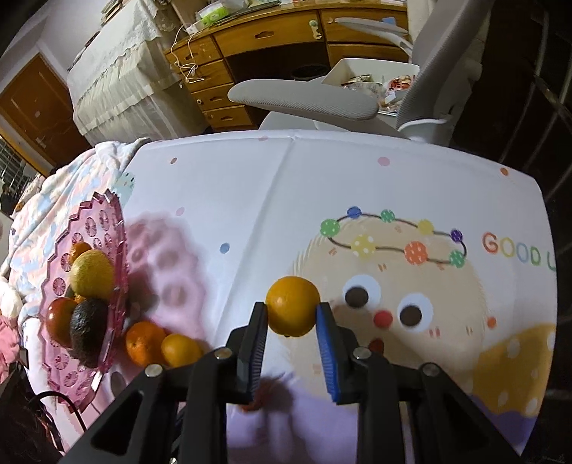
Tell me the distance from the viewpoint to the dish near column 112, row 222. (in m)
0.231 m.
Tell me the distance from the viewpoint to point column 266, row 247. (in m)
0.203 m.
Tell me the distance from the viewpoint to point column 174, row 259. (in m)
0.226 m.
